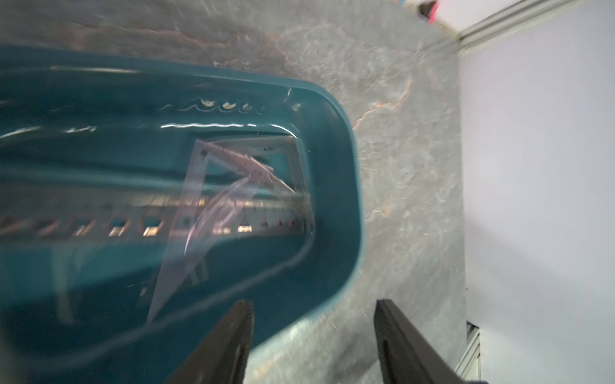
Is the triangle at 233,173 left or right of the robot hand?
Left.
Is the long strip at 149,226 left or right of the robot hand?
Left.
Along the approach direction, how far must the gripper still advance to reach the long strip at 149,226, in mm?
About 63 millimeters.
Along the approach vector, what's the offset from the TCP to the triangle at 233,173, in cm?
About 10.7 centimeters.
